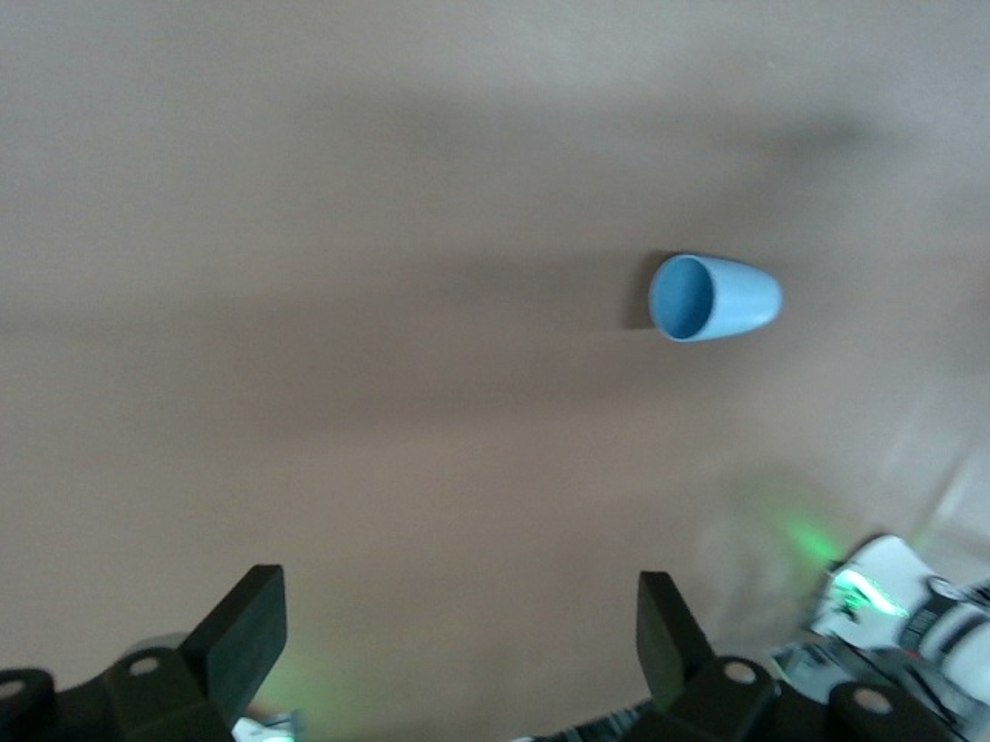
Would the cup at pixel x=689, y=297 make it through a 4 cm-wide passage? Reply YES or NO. NO
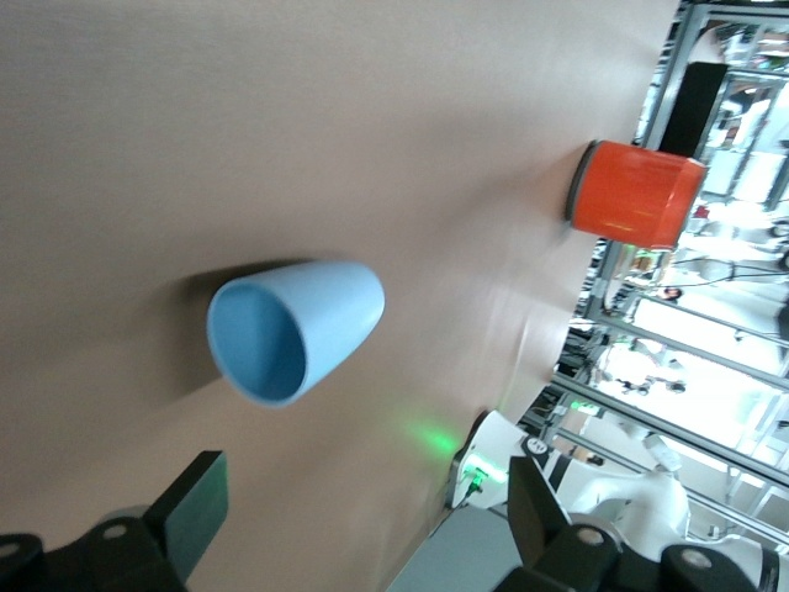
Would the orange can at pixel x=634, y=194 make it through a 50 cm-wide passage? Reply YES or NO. YES
